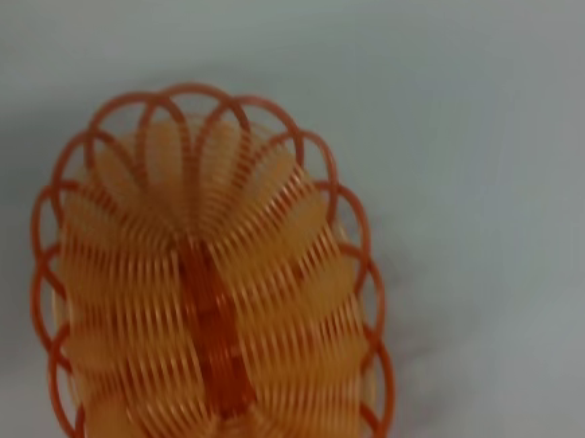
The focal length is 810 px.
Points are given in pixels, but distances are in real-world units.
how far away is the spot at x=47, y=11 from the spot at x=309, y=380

Around 22.6 cm.

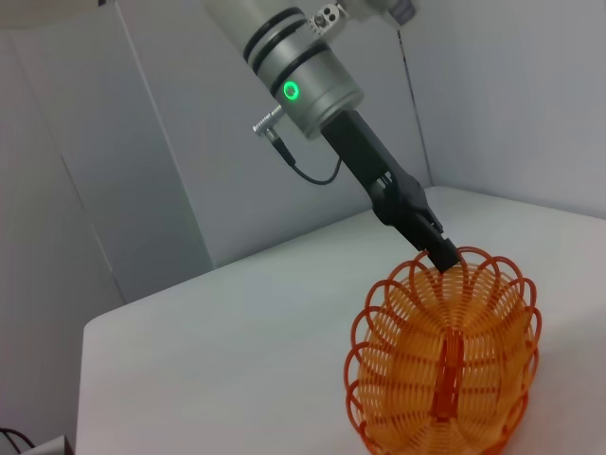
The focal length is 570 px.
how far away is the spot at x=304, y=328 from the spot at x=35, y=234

Around 80.8 cm.

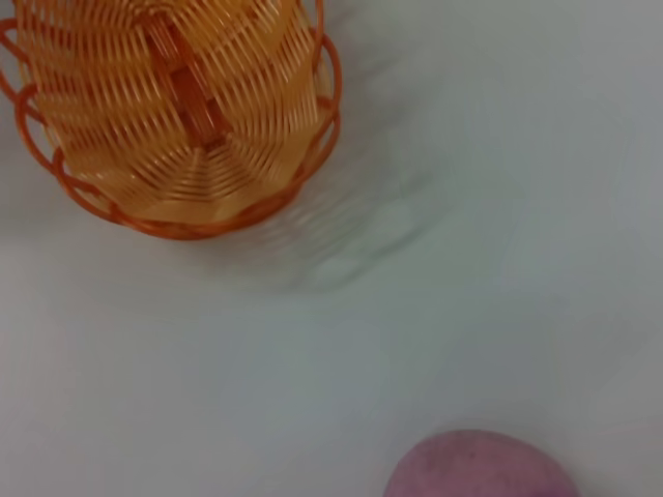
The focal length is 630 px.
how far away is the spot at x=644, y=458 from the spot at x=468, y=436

Around 6.3 cm.

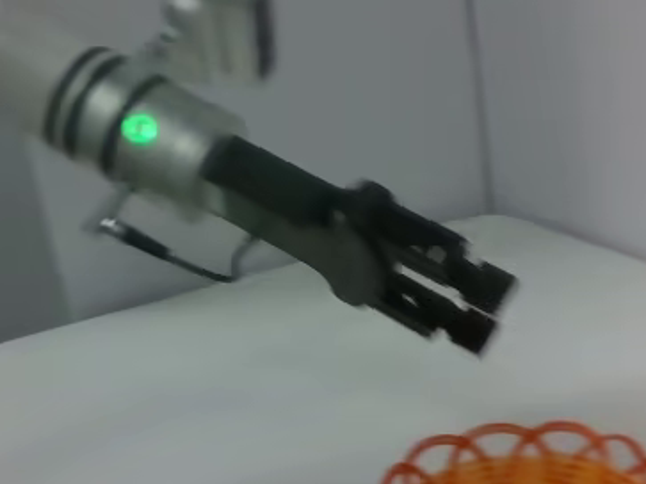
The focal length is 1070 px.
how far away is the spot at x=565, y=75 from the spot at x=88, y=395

Around 44.3 cm.

